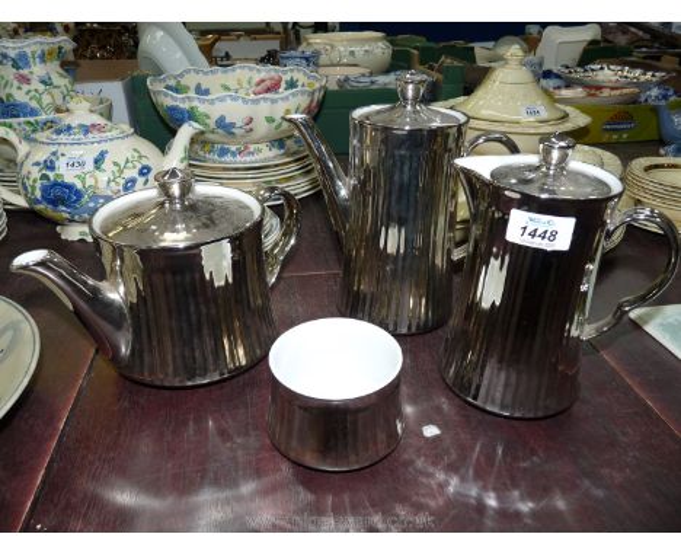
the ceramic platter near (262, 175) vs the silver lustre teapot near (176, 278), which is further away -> the ceramic platter
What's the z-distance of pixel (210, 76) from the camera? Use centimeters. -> 124.4 cm
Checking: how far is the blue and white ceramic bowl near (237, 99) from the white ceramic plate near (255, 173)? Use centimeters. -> 11.7 cm
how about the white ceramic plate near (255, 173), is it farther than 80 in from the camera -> no
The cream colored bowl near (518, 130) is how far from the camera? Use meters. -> 1.166 m
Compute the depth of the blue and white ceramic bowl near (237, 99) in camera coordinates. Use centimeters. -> 113.0 cm
